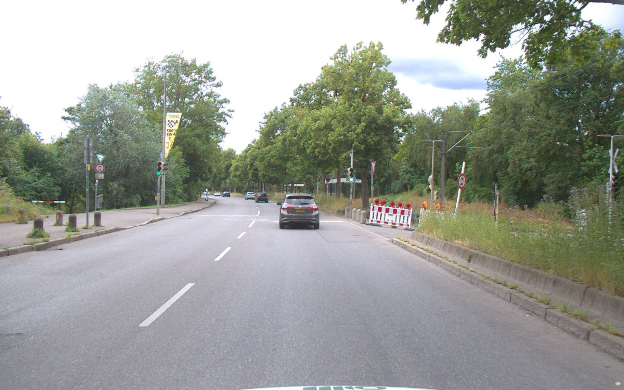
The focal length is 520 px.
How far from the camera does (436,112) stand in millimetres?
63690

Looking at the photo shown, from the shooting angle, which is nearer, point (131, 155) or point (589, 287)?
point (589, 287)

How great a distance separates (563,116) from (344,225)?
2215cm

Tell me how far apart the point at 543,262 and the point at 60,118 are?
53.9 metres

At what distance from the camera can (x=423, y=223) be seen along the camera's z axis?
16.0 meters

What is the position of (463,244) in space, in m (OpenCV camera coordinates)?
(3.39, 1.16, 12.16)

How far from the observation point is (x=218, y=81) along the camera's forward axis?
6162cm

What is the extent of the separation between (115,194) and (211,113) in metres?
19.1

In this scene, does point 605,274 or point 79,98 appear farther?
point 79,98

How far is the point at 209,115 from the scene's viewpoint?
204ft

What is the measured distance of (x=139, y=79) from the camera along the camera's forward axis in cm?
6402

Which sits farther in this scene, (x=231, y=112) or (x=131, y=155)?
(x=231, y=112)

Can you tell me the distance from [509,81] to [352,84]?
22.5m

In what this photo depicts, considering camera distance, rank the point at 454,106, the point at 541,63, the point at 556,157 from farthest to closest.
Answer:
the point at 454,106 → the point at 556,157 → the point at 541,63

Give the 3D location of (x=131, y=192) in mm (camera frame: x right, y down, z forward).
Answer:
(-16647, 72, 46931)

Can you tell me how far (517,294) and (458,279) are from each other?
2117 mm

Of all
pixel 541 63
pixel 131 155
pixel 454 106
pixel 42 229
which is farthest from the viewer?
pixel 454 106

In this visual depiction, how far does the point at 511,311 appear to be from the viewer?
6.99 m

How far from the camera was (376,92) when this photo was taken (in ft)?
118

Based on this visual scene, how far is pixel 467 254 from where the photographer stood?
11.2 meters

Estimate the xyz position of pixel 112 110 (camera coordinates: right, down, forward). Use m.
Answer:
(-17.71, -6.72, 45.55)

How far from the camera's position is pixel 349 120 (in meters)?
34.8

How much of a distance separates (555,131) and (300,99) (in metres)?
20.7
